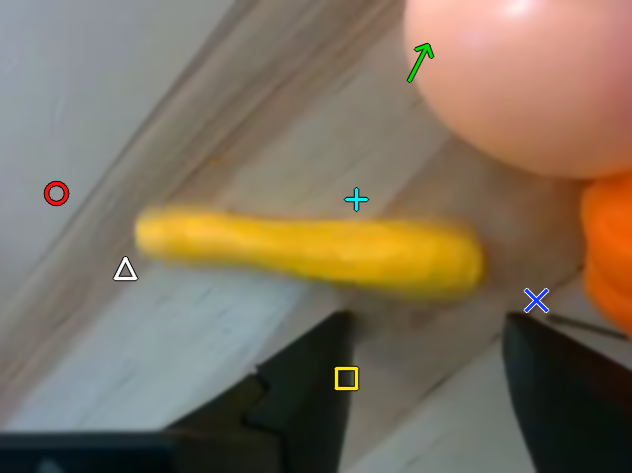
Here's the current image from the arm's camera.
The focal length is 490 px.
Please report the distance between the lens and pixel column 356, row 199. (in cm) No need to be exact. 10 cm.
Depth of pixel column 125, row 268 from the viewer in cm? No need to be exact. 11 cm.
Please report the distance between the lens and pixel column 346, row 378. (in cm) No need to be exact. 9 cm.
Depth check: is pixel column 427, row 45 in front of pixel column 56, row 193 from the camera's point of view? Yes.
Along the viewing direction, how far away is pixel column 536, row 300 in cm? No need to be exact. 10 cm.
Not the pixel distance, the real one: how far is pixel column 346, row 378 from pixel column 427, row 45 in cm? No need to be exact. 6 cm.
